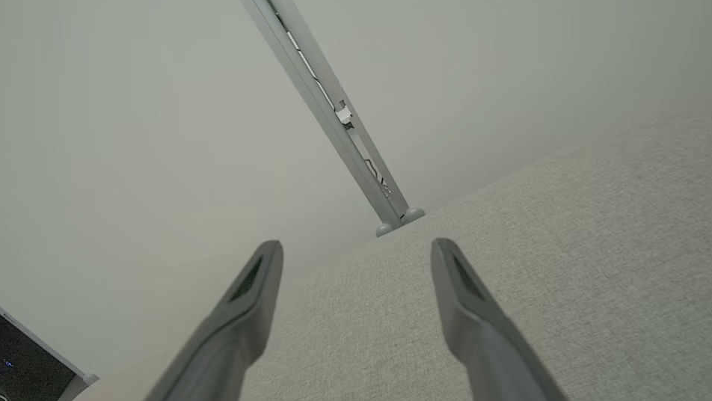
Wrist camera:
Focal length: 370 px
I'd like to know which is nearer the camera: pixel 310,375 or pixel 283,218. -> pixel 310,375
What's the distance from my viewpoint to pixel 330,135 in inches? Number only. -> 27.1
Tell me the distance from the camera to pixel 561,286. Measure in inches. Number only. -> 10.4
Distance to pixel 101,118 exceeds distance to pixel 502,236 by how much in inches? Number only. -> 13.1
What's the 3D distance pixel 330,135 to pixel 310,375 in inches? Number only. -> 18.0
